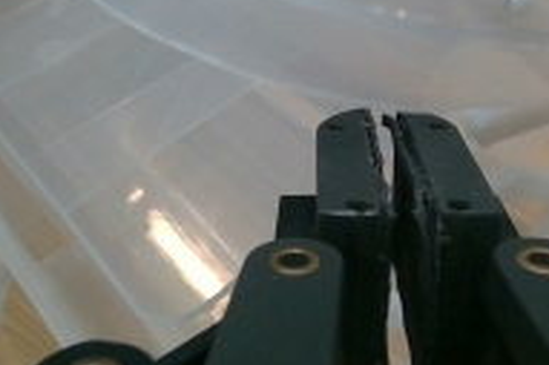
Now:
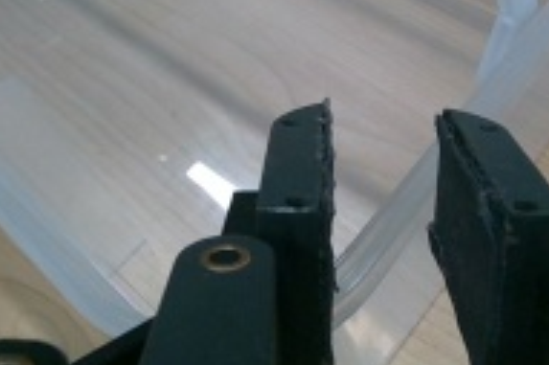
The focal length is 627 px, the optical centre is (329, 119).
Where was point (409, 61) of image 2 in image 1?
hidden
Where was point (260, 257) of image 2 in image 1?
on the gripper
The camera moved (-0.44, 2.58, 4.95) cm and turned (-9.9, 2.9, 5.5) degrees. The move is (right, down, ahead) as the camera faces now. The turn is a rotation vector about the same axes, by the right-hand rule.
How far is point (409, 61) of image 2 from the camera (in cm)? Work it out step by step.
Match in image 1: hidden, so can't triangulate
Estimated depth ≈ 25.6 cm
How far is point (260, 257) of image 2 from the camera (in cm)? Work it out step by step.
Match in image 1: it moves with the camera, so can't triangulate
Estimated depth ≈ 7.1 cm
